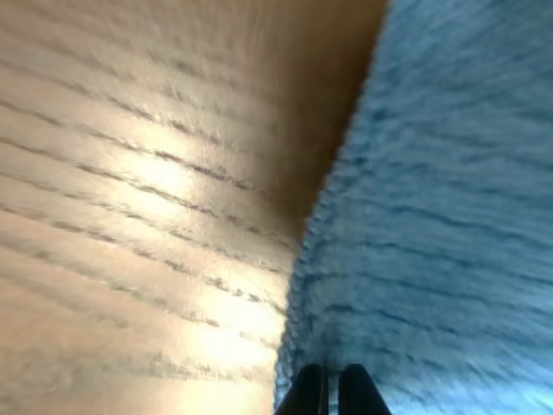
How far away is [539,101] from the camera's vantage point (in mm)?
78

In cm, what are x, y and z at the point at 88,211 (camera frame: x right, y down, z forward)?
(-3.7, 0.1, 10.0)

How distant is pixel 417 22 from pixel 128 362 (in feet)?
0.316

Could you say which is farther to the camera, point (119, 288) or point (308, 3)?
point (119, 288)

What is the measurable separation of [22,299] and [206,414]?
0.050m

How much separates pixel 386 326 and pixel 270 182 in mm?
40

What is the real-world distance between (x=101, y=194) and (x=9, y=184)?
0.018 meters

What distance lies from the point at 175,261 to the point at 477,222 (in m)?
0.062

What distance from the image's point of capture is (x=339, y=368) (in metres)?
0.105

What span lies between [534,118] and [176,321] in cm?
8.4

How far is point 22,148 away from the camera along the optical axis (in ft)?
0.315

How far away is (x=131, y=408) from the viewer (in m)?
0.121

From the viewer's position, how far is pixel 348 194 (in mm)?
90

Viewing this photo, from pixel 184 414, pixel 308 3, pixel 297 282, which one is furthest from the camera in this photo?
pixel 184 414

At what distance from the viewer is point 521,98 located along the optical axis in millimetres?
78

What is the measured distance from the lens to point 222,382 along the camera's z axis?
0.376 ft

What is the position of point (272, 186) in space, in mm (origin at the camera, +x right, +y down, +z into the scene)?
(-1, -4, 93)

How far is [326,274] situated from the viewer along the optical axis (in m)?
0.097

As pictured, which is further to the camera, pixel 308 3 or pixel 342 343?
pixel 342 343

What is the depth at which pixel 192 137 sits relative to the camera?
0.091 meters

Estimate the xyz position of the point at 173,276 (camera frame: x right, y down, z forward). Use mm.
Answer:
(-21, 15, 104)

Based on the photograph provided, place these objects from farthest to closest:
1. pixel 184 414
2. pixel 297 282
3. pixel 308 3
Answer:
pixel 184 414 → pixel 297 282 → pixel 308 3
